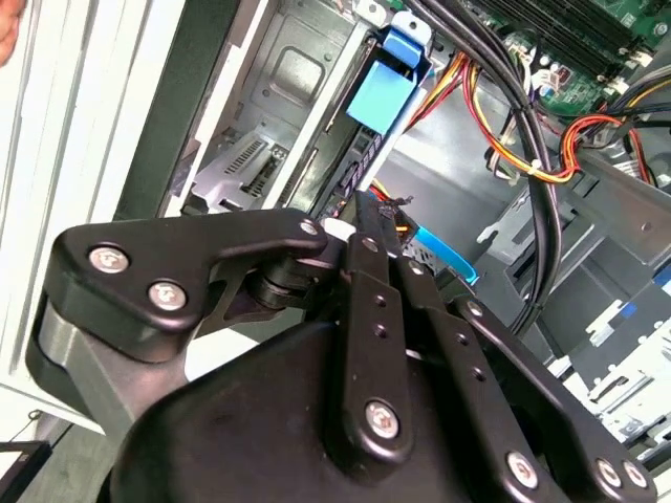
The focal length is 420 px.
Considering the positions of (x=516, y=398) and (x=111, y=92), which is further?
(x=111, y=92)

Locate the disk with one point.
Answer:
(354, 167)

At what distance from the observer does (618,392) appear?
9.79 inches

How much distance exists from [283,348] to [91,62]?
1.192 feet

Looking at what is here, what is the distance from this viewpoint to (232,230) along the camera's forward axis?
0.318ft

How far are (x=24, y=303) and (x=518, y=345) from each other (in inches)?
20.61

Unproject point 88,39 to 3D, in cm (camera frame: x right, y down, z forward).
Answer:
(-19.6, -16.8, 32.8)

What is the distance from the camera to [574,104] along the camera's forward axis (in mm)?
310

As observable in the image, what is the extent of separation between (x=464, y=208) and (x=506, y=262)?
68 mm

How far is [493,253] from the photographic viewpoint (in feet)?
1.068

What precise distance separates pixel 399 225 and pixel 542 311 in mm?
130

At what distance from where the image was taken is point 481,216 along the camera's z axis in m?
0.375

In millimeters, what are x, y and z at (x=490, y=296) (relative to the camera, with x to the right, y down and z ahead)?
(125, 38, 333)

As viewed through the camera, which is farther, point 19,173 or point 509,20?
point 19,173

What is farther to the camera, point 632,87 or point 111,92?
point 111,92

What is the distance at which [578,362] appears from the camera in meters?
0.225

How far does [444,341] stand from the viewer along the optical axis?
0.296 feet

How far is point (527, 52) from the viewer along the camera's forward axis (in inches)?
11.15
